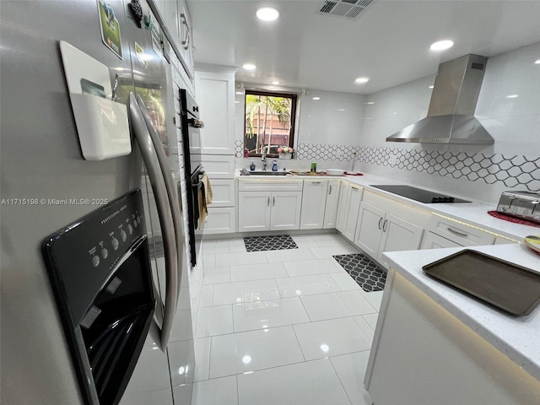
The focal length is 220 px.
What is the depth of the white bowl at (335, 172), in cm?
336.5
